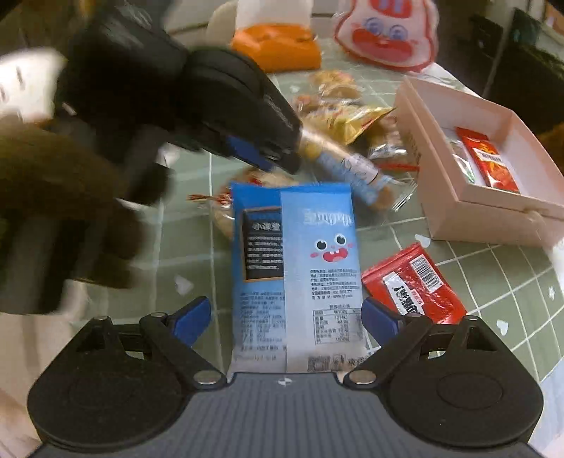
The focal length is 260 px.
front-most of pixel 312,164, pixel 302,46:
pixel 312,164
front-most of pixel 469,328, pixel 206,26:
pixel 469,328
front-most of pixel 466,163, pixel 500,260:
pixel 500,260
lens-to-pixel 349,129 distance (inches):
9
